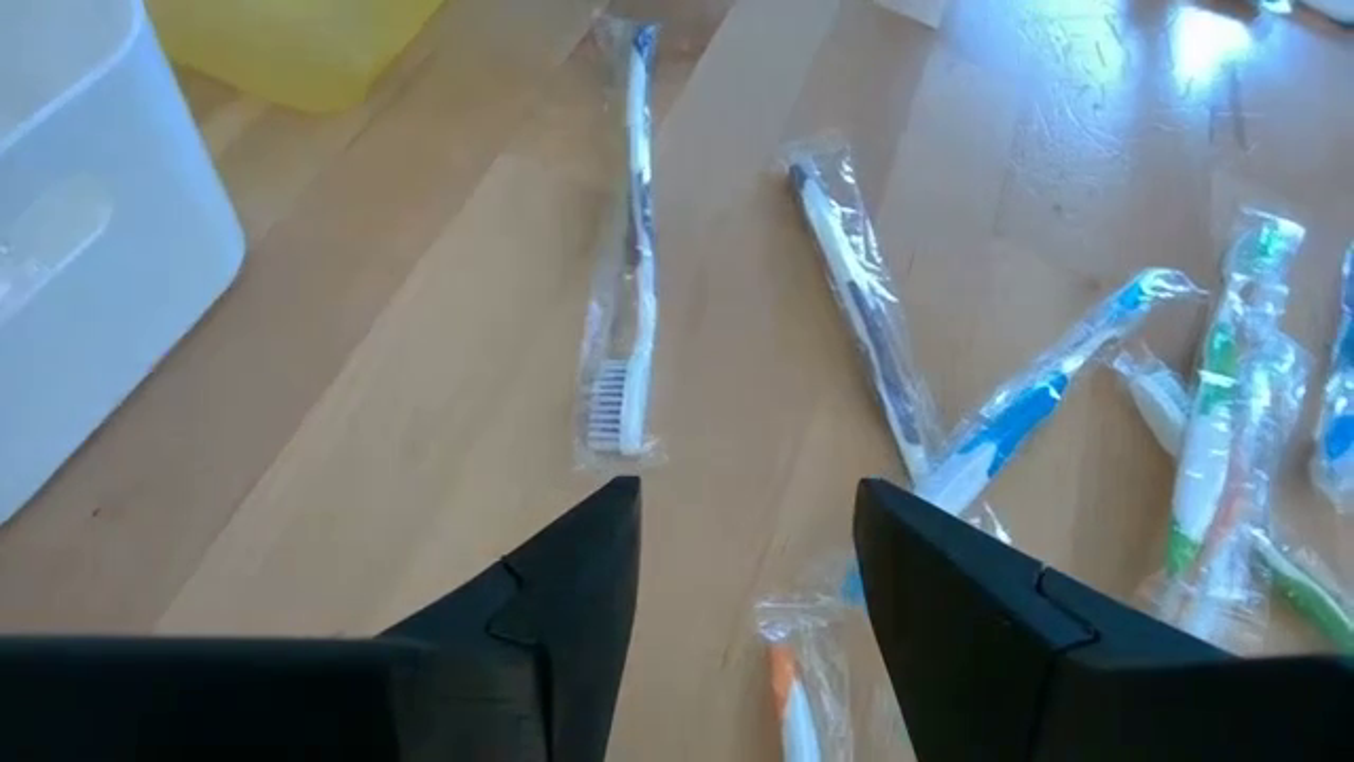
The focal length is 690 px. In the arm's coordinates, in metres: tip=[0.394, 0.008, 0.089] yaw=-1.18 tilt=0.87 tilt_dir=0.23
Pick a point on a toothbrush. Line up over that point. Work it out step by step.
Toothbrush: at (618, 401)
Where the gripper would land: (658, 617)
Error right in the image ≈ -0.015 m
Error up in the image ≈ 0.063 m
Image right, in the arm's axes = (cos(yaw), sin(yaw)) = (cos(-1.18), sin(-1.18)) = (0.381, -0.925)
Image up, in the arm's axes = (-sin(yaw), cos(yaw)) = (0.925, 0.381)
Move = error right · image right + error up · image up = -0.015 · (0.381, -0.925) + 0.063 · (0.925, 0.381) = (0.053, 0.038) m
Target = tip + move = (0.394, 0.008) + (0.053, 0.038) = (0.447, 0.046) m
Length of the move = √(0.053² + 0.038²) = 0.065 m
Already lined up (within 0.02 m)? 0.065 ≥ 0.02, so no
